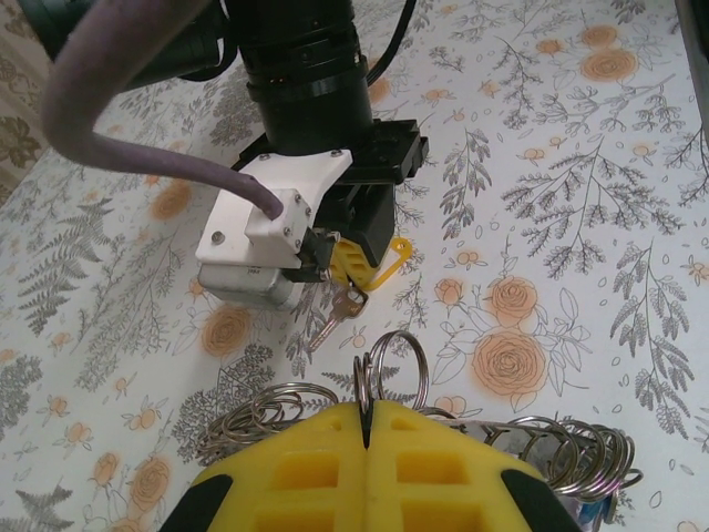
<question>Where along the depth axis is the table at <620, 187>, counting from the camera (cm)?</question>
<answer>27.8 cm</answer>
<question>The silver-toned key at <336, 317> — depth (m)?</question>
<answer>0.291 m</answer>
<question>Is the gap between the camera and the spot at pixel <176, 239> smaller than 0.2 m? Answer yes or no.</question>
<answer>no</answer>
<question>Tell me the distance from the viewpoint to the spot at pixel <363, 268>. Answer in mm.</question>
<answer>263 mm</answer>
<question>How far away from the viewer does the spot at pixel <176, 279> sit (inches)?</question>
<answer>14.1 in</answer>
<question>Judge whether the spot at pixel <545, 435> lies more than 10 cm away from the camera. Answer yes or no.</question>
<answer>yes</answer>
